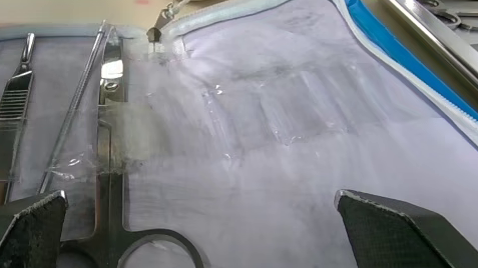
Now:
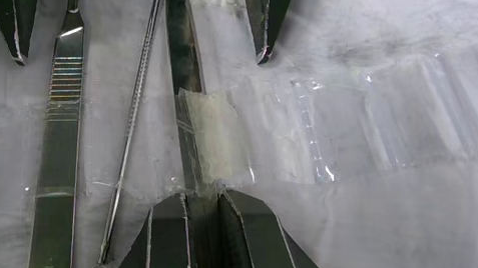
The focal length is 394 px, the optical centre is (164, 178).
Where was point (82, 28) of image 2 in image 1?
[31, 72]
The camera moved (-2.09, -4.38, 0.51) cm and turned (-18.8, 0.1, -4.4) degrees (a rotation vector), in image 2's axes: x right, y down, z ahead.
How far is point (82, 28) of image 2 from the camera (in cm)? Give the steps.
Same point in image 1: (31, 72)
Lens distortion: small
Corrected for the turn = (31, 72) rotated by (18.8, -0.1, 4.4) degrees = (23, -99)
Shift in y = -99 - 28 = -127 px
Pixels from centre = -99 - 178 = -277 px
Depth = (focal length * move down - pixels from centre * move ahead) / shift = (394 * (-4.38) - (-277) * 0.51) / (-127) = (-1725.72 - (-141.27)) / (-127) = -1584.45 / (-127) = 12.5 cm
